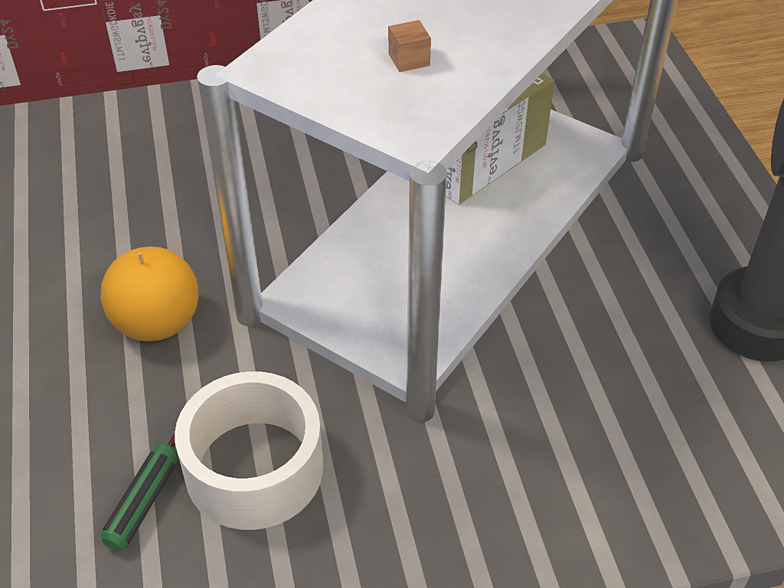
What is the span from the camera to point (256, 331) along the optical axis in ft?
2.706

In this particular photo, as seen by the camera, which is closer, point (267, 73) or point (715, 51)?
point (267, 73)

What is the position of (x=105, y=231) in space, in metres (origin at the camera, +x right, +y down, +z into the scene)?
(-0.238, -0.052, 0.897)

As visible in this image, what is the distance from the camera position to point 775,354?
795 millimetres

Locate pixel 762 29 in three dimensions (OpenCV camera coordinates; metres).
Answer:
(0.849, -0.607, 2.474)

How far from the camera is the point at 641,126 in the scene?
3.036ft

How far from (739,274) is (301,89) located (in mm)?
373

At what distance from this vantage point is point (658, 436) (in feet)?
2.495

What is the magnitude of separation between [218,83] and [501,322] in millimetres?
297

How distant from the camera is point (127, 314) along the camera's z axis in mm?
775

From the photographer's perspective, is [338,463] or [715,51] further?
[715,51]

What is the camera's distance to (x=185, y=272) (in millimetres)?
793

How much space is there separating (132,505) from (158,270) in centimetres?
17.3

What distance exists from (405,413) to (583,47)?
478 millimetres

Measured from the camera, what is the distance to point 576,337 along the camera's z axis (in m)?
0.821

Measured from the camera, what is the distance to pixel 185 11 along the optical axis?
120.3 cm

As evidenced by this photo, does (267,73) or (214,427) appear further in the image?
(214,427)
